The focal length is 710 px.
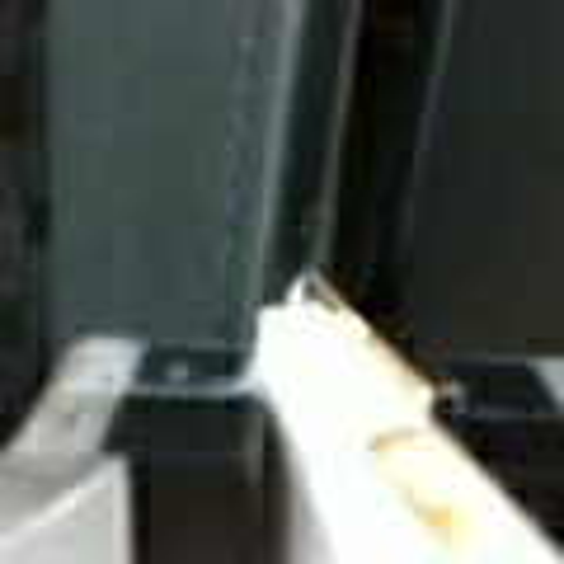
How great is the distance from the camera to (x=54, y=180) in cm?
20.5

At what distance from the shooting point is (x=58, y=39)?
0.183 metres

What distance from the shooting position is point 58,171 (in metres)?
0.197

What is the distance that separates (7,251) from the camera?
37.4cm

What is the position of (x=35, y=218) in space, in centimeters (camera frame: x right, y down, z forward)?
(-13.9, -4.4, 37.0)

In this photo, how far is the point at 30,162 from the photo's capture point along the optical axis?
0.354 m

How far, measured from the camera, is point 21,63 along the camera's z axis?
0.330m

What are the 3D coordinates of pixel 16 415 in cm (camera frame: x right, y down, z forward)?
(-17.3, 6.7, 43.2)

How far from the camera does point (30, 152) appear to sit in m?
0.352

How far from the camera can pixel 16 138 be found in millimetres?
346

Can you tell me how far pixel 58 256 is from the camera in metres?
0.208
